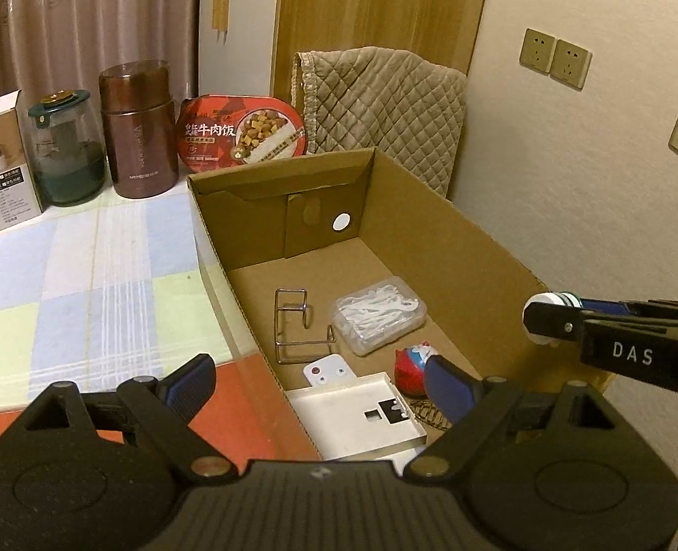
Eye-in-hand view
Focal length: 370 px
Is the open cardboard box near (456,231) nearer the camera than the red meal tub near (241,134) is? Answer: Yes.
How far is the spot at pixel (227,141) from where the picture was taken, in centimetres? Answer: About 53.0 centimetres.
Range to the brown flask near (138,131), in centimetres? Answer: I'd estimate 43.6 centimetres.
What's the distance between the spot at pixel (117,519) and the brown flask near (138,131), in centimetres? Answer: Around 51.9 centimetres, point to point.
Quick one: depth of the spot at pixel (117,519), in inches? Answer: Roughly 1.6 inches from the viewpoint.
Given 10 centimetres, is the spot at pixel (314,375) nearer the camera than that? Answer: No.
